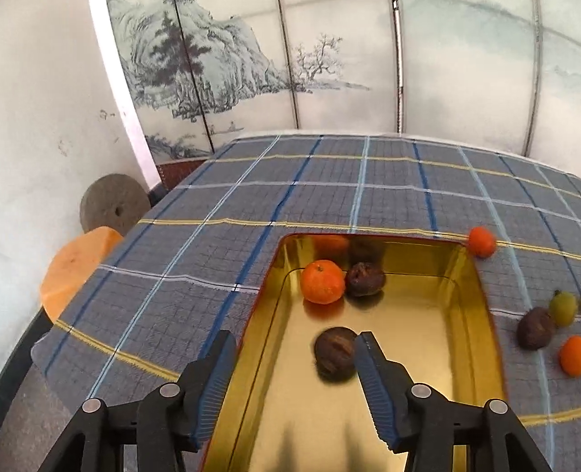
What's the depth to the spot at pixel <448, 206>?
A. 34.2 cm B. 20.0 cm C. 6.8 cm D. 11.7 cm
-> A.
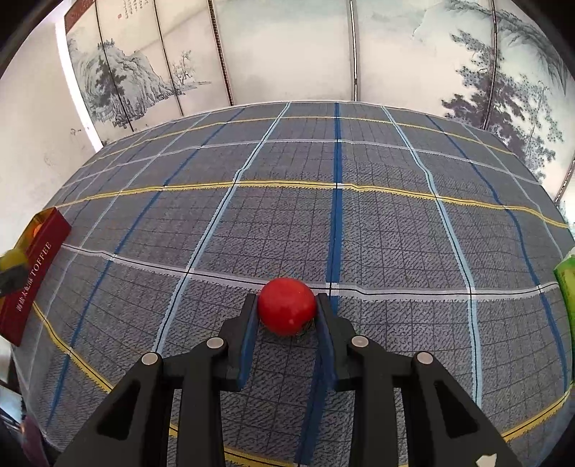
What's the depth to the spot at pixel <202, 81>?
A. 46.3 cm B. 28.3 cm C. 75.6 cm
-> C.
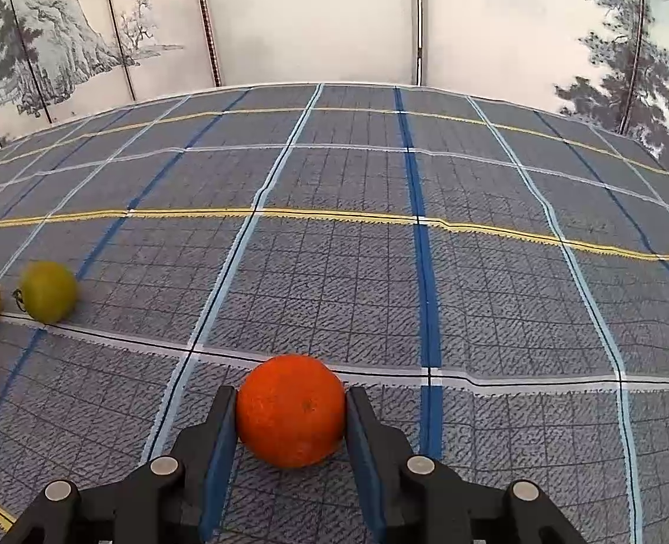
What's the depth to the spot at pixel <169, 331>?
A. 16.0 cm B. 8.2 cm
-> A.
